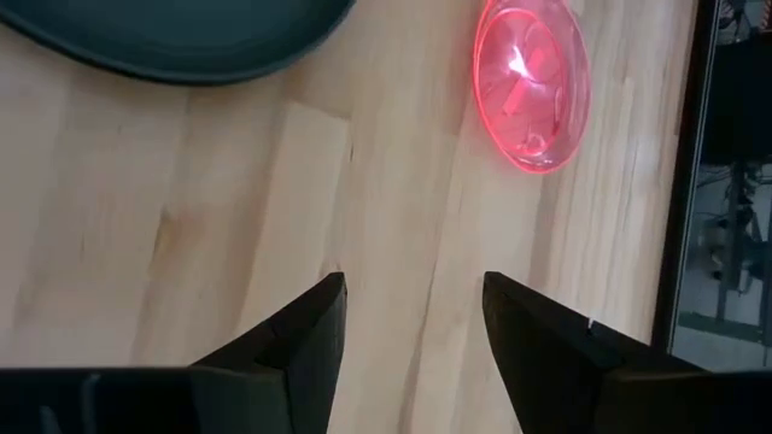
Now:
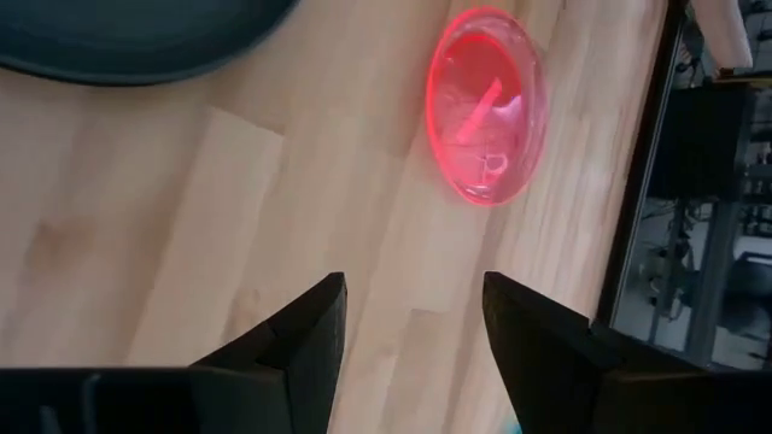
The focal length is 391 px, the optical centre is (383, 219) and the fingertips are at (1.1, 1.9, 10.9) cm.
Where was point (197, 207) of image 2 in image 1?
[282, 192]
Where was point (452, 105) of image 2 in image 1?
[496, 78]
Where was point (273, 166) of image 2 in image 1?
[342, 151]
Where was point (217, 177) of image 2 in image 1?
[297, 163]
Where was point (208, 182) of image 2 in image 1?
[289, 168]
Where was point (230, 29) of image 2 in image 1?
[299, 28]
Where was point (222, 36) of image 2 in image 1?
[293, 35]
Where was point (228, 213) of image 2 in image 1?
[309, 196]
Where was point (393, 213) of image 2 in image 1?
[452, 187]
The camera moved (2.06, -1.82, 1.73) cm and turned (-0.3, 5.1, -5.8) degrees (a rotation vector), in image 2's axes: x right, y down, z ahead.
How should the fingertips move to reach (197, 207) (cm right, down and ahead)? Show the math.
Match in image 1: (282, 192)
Lens distortion: small
Without the rotation = (282, 192) rotated by (0.3, -5.1, 5.8) degrees = (247, 177)
Shift in x = 247 - 197 = 50 px
Pixels from centre = 247 - 383 = -136 px
Depth = (focal length * move right - pixels from centre * move ahead) / shift = (391 * 2.06 - (-136) * 1.73) / 50 = (805.46 - (-235.28)) / 50 = 1040.74 / 50 = 20.8 cm
Right of the camera = (x - centre x) * depth / focal length = (197 - 383) * 20.8 / 391 = -9.9 cm
Down from the camera = (y - centre y) * depth / focal length = (207 - 219) * 20.8 / 391 = -0.6 cm
Offset = (right, down, depth) - fingertips = (-9.9, -0.6, 20.8) - (1.1, 1.9, 10.9) = (-11.0, -2.5, 9.9) cm
If I closed now, would that point be between the fingertips? no
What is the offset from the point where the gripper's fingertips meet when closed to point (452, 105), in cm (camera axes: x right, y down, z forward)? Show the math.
Match in image 1: (496, 78)
Lens distortion: small
Without the rotation = (496, 78) rotated by (0.3, -5.1, 5.8) degrees = (473, 89)
Shift in x = 473 - 452 = 21 px
Pixels from centre = 473 - 383 = 90 px
Depth = (focal length * move right - pixels from centre * move ahead) / shift = (391 * 2.06 - 90 * 1.73) / 21 = (805.46 - 155.7) / 21 = 649.76 / 21 = 30.9 cm
Right of the camera = (x - centre x) * depth / focal length = (452 - 383) * 30.9 / 391 = 5.5 cm
Down from the camera = (y - centre y) * depth / focal length = (105 - 219) * 30.9 / 391 = -9.0 cm
Offset = (right, down, depth) - fingertips = (5.5, -9.0, 30.9) - (1.1, 1.9, 10.9) = (4.4, -10.9, 20.0) cm
If I closed now, would that point be between the fingertips? no
